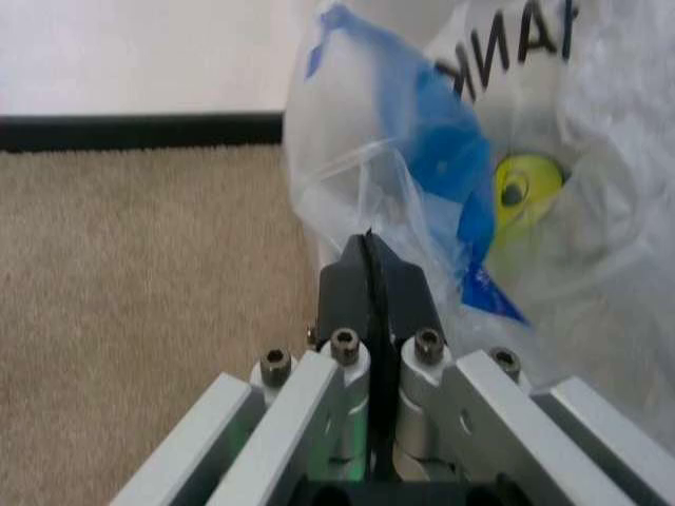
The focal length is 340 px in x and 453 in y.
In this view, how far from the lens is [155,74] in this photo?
18.40 inches

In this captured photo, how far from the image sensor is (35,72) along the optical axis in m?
0.442

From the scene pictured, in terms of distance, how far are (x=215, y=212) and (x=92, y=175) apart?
192 millimetres

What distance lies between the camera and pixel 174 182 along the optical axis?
52.5 centimetres

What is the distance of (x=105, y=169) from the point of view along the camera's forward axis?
0.520m

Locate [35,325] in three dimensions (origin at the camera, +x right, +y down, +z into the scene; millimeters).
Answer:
(-374, 65, 419)

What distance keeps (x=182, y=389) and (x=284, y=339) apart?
129 millimetres

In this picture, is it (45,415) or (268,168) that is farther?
(268,168)

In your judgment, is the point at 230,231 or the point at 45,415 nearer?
the point at 45,415

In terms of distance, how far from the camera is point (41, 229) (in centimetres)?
47.0

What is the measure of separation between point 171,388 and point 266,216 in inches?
8.62

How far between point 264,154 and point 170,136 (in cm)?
14.4

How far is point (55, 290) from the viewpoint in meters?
0.438

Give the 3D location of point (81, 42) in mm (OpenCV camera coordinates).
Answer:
(-322, -199, 426)

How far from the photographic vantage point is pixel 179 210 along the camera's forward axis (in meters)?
0.508

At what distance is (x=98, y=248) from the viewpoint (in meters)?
0.468

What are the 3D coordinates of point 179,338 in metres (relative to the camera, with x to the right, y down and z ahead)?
(-0.201, 0.080, 0.434)

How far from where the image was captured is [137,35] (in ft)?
1.411

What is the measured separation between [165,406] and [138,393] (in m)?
0.034

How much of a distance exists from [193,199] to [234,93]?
0.134 meters
